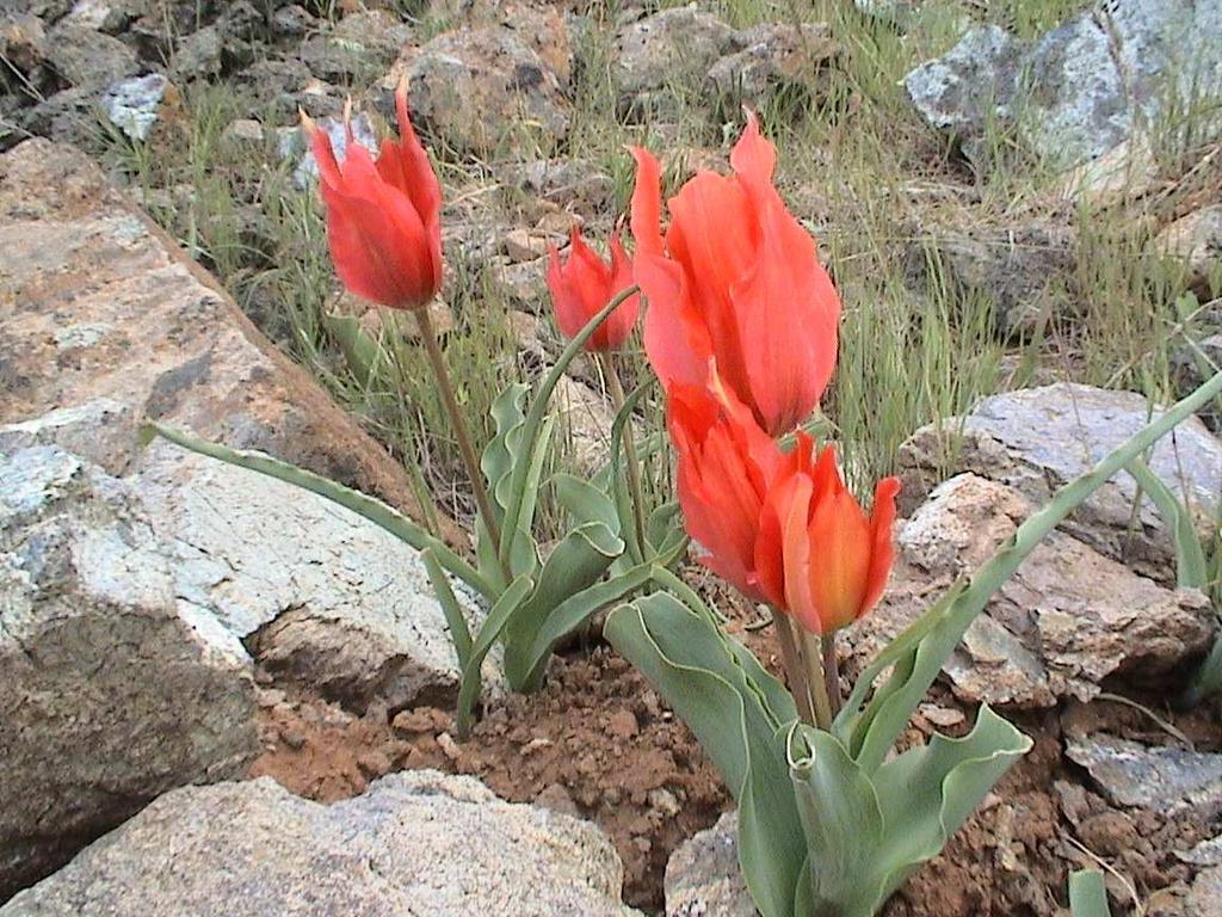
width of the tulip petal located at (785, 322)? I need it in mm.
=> It measures about 27 mm.
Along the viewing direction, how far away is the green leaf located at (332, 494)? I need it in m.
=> 0.685 m.
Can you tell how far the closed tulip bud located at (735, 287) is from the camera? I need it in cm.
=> Maybe 52.9 cm.
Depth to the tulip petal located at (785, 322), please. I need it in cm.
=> 53.4 cm or so.
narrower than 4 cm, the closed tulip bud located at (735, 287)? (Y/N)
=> N.
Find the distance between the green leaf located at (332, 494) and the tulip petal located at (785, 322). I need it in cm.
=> ~21.5 cm
